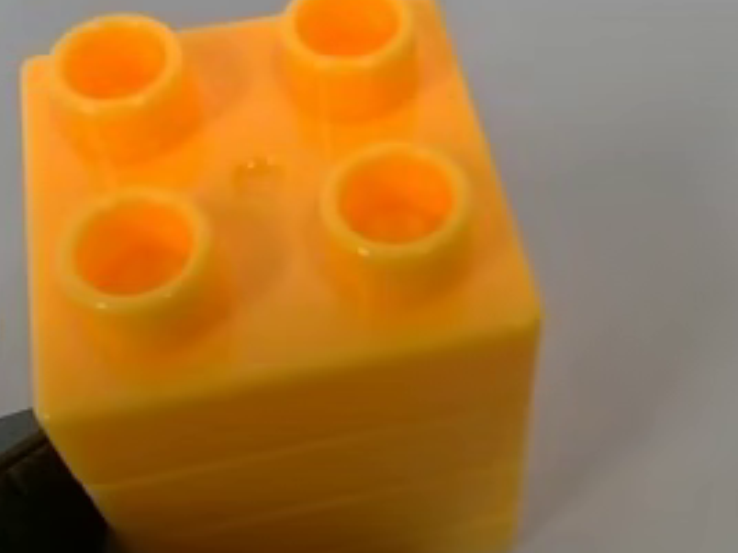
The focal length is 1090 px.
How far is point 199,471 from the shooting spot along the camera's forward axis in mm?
71

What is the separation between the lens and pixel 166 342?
0.066 m

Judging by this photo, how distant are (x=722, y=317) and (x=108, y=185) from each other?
6.5 centimetres

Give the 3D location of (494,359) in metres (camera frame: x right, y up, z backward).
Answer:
(0.008, -0.005, -0.069)

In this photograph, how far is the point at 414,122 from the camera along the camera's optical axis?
7.7 cm

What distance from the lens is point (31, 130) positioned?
0.080m

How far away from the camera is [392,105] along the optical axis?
0.077m

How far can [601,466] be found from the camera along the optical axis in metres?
0.100

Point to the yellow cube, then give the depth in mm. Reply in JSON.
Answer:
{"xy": [273, 306], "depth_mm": 69}

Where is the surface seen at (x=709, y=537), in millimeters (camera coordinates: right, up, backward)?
(31, -24, -96)

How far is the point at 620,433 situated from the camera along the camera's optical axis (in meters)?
0.103

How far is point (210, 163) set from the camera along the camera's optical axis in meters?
0.077

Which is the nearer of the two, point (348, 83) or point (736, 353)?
point (348, 83)

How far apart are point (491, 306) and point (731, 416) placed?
0.046m

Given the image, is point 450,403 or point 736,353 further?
point 736,353
